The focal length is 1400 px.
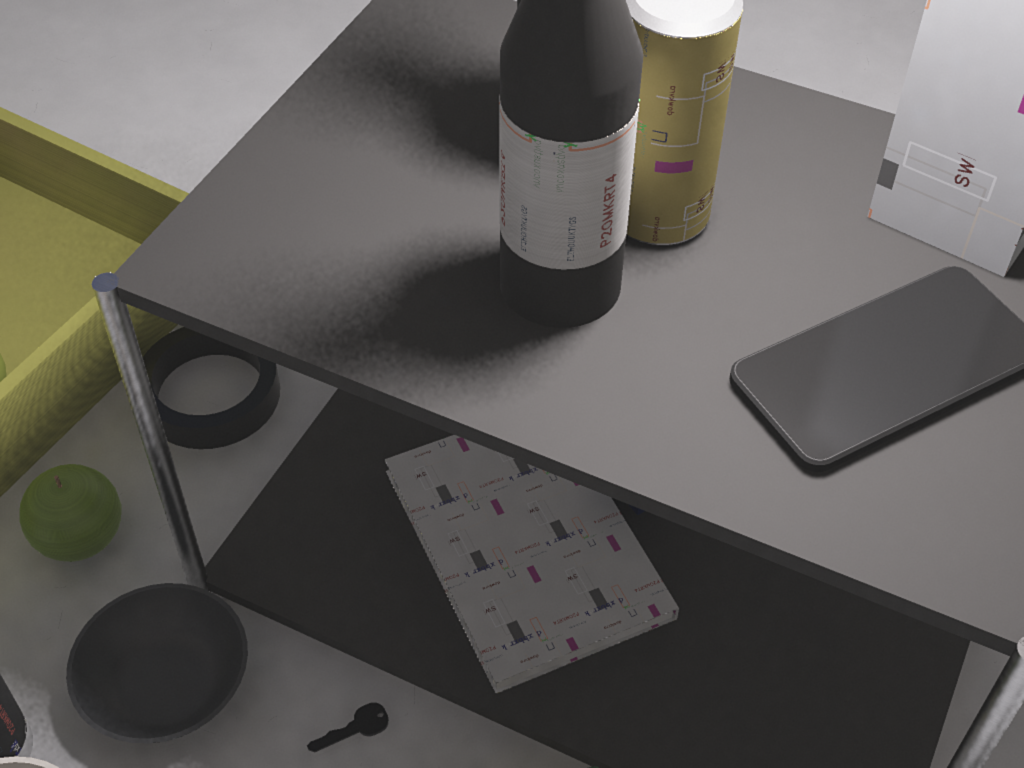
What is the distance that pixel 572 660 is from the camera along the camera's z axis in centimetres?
86.2

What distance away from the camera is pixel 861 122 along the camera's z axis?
2.534 feet

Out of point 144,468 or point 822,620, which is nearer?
point 822,620

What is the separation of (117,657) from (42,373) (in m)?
0.202

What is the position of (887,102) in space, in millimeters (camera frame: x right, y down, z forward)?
(329, -246, 1227)

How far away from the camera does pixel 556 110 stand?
22.54 inches

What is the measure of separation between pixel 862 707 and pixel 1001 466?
10.74 inches

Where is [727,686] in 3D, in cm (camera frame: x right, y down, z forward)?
(13.1, 18.4, 85.3)

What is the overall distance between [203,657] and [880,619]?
0.424m

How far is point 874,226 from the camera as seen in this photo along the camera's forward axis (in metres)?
0.720

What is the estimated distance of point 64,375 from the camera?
95.8cm

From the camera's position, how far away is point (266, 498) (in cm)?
93.9

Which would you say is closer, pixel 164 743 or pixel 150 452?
pixel 150 452

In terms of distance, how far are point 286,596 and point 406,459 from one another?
0.123 meters

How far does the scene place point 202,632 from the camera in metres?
0.876

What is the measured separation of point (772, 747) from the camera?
82.7 cm

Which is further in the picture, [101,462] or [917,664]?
[101,462]
